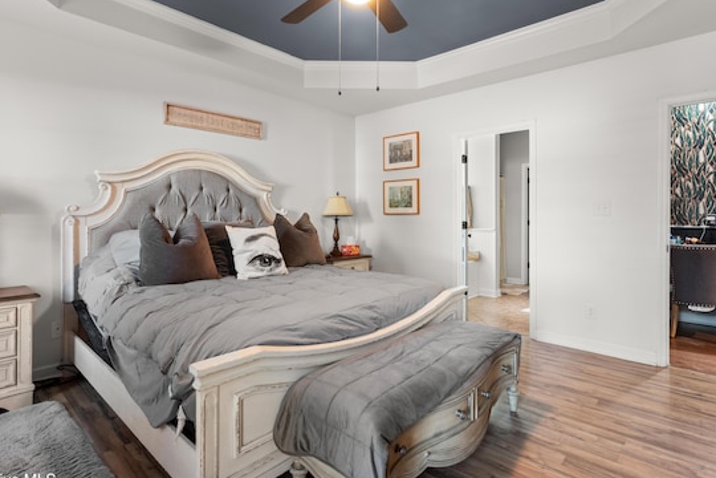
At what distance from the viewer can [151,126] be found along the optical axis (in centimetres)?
321

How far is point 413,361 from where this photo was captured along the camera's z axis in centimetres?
168

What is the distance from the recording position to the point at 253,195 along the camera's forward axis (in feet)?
12.5

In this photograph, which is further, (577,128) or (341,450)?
(577,128)

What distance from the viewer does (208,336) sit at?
1563 millimetres

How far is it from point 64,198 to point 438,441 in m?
2.94

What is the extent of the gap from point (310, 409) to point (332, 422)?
109mm

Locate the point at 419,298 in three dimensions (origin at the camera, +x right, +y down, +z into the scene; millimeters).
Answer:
(373, 352, 2360)

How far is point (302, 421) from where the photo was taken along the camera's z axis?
1.46m

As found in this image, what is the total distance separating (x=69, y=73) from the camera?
9.13 feet

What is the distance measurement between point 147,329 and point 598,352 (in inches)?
132

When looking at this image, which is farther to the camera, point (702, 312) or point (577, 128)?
point (702, 312)

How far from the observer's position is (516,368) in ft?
7.34

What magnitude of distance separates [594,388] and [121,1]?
4142 millimetres

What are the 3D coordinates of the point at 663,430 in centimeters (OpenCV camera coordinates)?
(161, 101, 209)

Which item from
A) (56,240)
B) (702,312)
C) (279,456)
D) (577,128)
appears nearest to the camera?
(279,456)

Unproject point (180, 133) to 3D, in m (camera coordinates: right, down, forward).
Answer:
(-1.56, -0.94, 3.40)

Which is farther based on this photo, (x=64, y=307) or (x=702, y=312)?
(x=702, y=312)

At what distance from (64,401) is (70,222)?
1.18m

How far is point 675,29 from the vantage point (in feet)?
8.70

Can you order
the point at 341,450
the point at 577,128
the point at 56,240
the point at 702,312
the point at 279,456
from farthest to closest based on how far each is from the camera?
the point at 702,312 → the point at 577,128 → the point at 56,240 → the point at 279,456 → the point at 341,450

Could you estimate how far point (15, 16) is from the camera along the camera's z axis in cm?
248

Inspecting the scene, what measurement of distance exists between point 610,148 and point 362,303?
2.56 m
